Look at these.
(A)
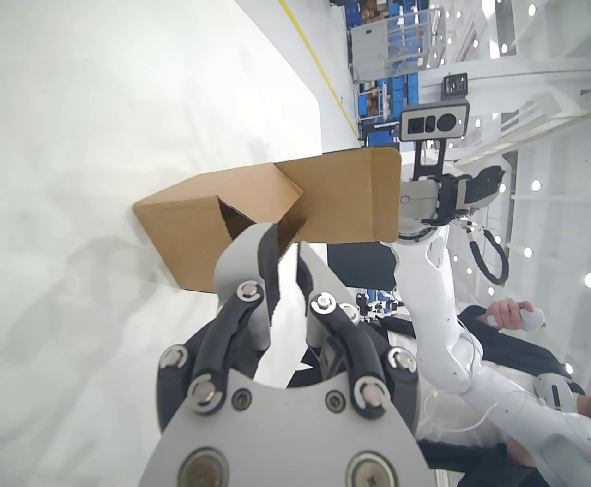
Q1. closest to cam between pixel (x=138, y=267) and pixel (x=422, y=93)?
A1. pixel (x=138, y=267)

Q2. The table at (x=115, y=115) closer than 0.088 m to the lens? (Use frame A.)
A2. nope

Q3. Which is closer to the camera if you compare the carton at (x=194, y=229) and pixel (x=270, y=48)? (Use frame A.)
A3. the carton at (x=194, y=229)

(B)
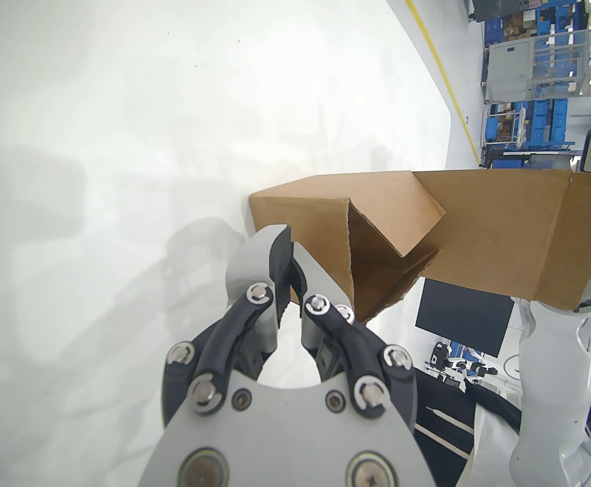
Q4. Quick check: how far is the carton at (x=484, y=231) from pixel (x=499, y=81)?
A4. 6.575 m

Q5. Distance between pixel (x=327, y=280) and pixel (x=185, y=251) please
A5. 0.090 m

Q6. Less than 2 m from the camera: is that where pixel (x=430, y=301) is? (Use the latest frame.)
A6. yep

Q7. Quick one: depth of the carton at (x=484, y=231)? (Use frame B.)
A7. 0.128 m

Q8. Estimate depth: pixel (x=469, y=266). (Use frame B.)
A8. 0.143 m

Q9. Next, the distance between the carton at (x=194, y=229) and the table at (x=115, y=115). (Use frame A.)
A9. 0.101 m

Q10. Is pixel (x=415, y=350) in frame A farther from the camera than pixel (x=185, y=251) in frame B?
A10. yep

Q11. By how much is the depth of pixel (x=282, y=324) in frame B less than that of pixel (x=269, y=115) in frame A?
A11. 0.138 m

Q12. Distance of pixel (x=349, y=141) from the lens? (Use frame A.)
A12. 5.189 m

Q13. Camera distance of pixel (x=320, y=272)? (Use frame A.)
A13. 0.101 m

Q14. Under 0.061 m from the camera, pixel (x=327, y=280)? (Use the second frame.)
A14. nope

